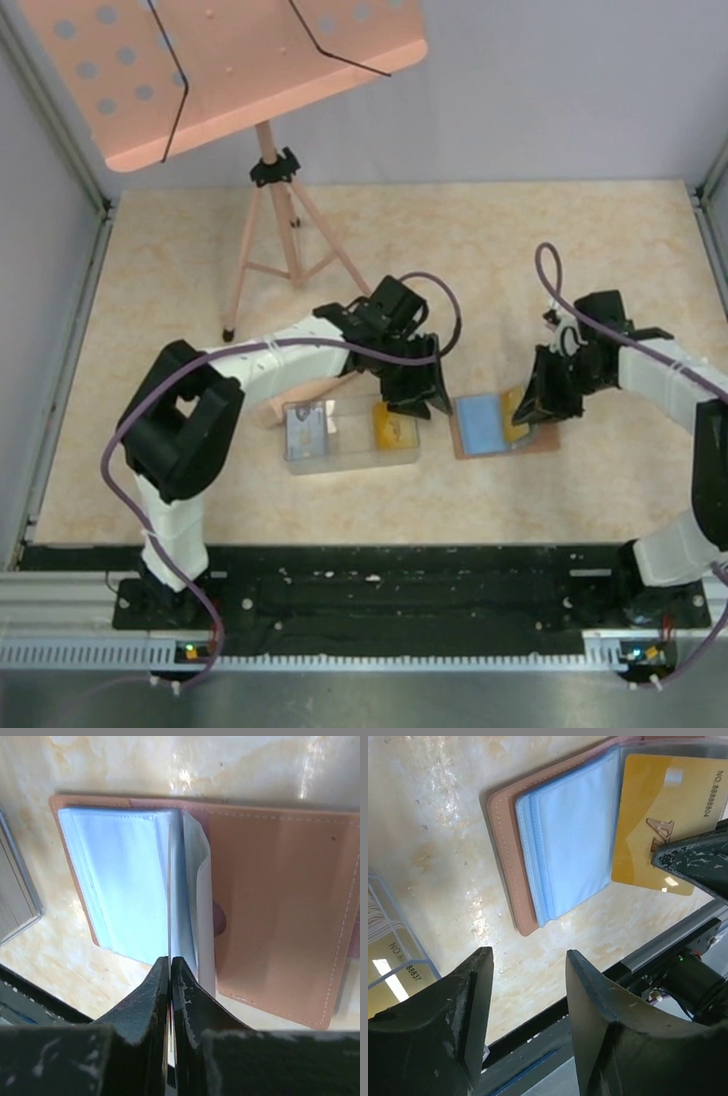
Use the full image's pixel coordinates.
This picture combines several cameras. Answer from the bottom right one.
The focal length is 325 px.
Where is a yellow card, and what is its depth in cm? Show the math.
Position in the image: (660, 804)
Opposite edges: (618, 815), (713, 828)
Apparent size = √((713 - 618)² + (828 - 815)²) = 96 px
Real size ≈ 5.3 cm
Depth = focal length × real size / apparent size = 325 × 5.3 / 96 = 17.9 cm
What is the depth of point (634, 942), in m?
0.355
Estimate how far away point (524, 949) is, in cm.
24.6
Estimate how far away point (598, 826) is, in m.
0.198
